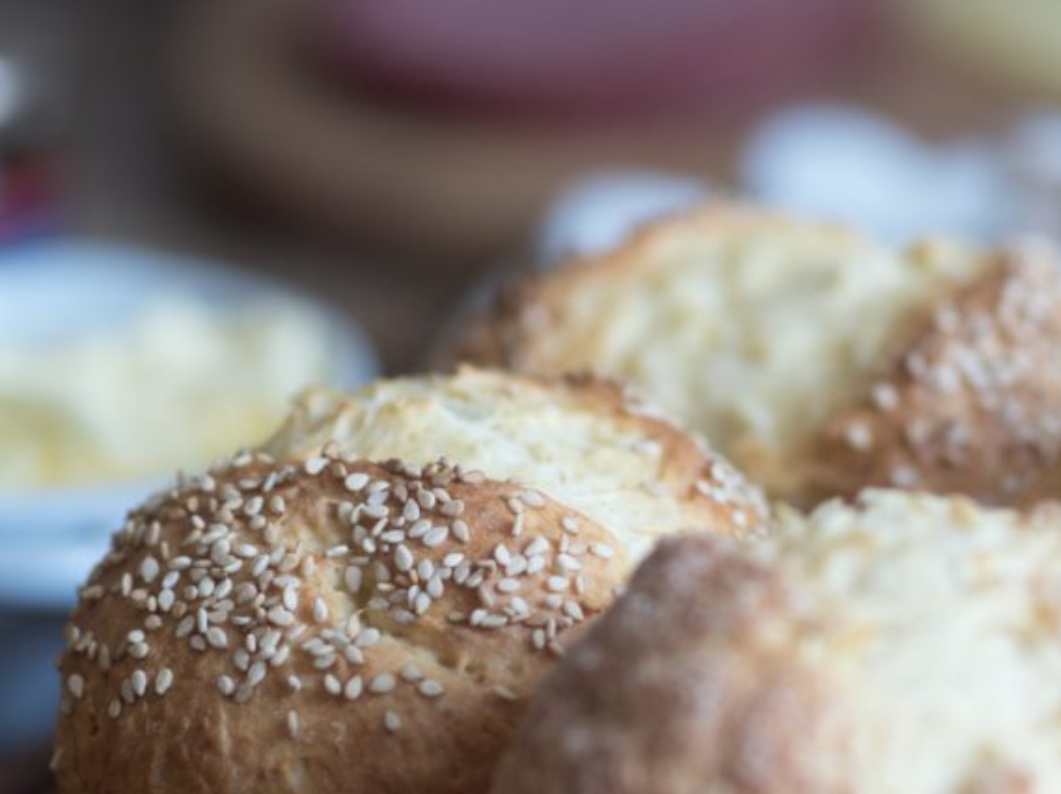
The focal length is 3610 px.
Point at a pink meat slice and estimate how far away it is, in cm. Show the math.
Position in the image: (597, 13)
Edge pixels: (314, 25), (875, 6)
Size in pixels = sqrt((875 - 314)**2 + (25 - 6)**2) = 561 px
True size ~ 10.6 cm
Depth = focal length * true size / size in pixels = 3610 * 10.6 / 561 = 68.2 cm
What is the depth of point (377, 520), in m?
0.38
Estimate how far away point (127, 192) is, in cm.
68.6
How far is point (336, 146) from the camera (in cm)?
63.9
